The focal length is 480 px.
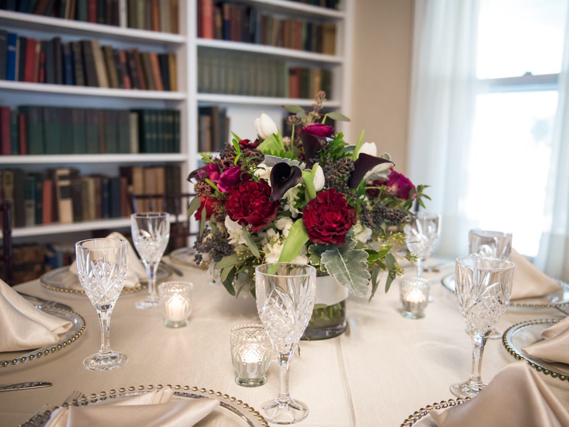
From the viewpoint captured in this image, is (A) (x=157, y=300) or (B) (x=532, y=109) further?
(B) (x=532, y=109)

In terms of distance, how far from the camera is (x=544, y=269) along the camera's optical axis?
2.42 meters

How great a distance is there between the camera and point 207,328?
100 centimetres

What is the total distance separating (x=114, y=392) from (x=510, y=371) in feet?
1.74

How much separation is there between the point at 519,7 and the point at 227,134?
1.83m

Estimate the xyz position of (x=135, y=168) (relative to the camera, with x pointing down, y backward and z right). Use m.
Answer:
(-0.26, -2.75, -0.86)

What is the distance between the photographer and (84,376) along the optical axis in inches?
31.0

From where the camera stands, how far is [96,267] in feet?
2.72

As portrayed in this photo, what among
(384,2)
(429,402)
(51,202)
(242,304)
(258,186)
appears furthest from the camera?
(384,2)

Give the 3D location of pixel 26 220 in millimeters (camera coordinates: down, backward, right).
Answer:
(36, -2470, -1323)

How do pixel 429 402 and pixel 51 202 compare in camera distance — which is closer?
pixel 429 402

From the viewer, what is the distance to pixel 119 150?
8.93 ft

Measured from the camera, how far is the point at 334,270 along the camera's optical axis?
0.86 m

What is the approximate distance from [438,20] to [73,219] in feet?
7.82

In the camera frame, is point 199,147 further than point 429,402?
Yes

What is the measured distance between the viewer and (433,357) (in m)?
0.88

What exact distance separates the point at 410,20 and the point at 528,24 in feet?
2.50

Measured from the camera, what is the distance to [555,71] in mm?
2507

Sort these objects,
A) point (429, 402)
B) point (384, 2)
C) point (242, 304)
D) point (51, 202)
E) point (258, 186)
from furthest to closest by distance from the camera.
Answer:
1. point (384, 2)
2. point (51, 202)
3. point (242, 304)
4. point (258, 186)
5. point (429, 402)

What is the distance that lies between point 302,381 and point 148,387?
0.25 m

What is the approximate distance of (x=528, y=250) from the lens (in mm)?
2672

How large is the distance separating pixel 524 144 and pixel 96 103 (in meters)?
2.46

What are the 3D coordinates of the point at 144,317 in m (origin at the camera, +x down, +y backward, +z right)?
(0.23, -1.07, -0.31)
